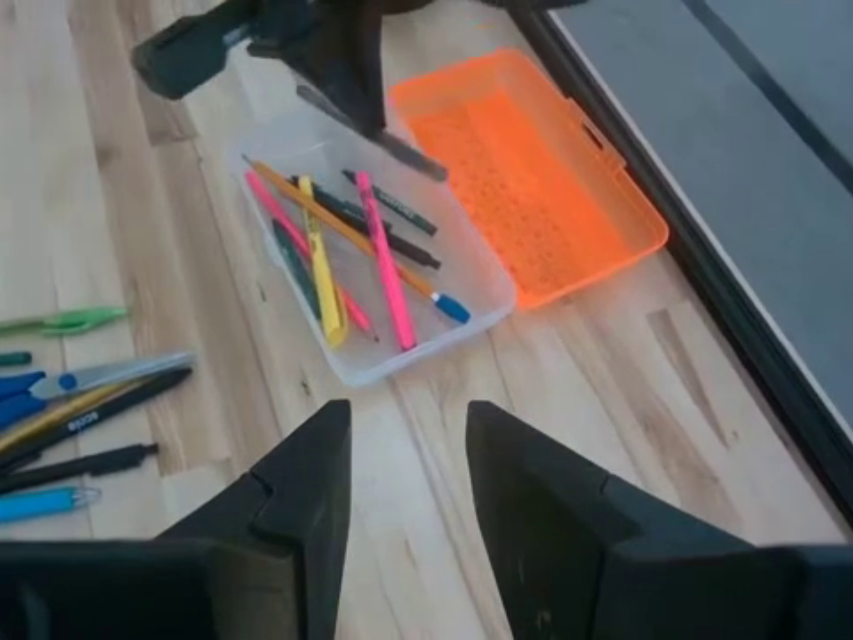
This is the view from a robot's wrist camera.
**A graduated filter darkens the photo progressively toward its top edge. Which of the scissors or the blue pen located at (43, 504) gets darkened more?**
The scissors

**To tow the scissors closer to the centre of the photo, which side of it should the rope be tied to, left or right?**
Right

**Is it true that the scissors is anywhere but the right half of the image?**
Yes

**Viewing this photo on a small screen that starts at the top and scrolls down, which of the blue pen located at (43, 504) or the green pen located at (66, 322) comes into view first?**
The green pen

